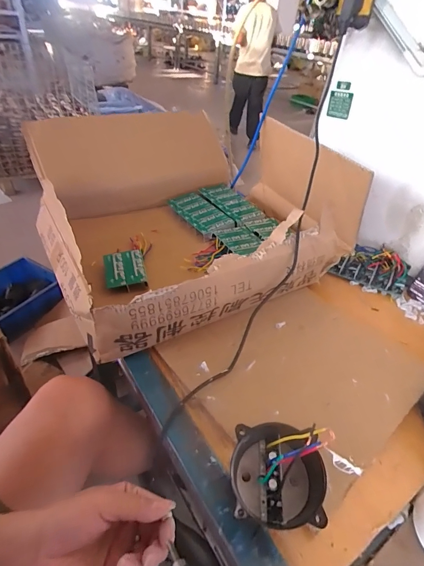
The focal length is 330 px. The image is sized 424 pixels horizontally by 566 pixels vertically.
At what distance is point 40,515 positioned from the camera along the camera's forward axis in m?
0.304

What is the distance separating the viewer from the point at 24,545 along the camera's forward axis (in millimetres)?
288

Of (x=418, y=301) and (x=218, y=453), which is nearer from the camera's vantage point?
(x=218, y=453)

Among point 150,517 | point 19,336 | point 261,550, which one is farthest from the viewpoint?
point 19,336

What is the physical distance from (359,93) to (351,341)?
1.895 feet

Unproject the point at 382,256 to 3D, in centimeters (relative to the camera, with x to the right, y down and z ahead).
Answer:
(38.6, -6.0, 75.7)

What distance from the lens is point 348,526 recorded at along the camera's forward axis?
0.376 meters

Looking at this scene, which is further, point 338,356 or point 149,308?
point 338,356

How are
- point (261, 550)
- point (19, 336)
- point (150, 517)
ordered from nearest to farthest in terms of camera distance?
point (150, 517) → point (261, 550) → point (19, 336)

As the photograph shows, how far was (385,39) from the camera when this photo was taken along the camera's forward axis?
2.183 ft

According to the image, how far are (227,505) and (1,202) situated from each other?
272.5cm

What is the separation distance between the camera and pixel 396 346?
586 millimetres

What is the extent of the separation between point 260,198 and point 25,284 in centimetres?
129.7

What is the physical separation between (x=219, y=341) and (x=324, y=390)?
17.7 cm

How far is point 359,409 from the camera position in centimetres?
47.8

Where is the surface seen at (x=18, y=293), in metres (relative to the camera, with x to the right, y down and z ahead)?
(-0.921, 0.048, 1.594)

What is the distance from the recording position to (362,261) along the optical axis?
758 millimetres

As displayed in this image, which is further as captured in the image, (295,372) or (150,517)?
(295,372)

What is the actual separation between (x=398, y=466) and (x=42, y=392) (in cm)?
46.2

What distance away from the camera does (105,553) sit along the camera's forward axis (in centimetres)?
30.8

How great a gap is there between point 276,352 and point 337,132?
62.9 cm

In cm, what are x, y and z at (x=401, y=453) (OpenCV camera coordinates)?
(25.0, 22.4, 44.1)

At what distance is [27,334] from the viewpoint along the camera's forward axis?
1482mm
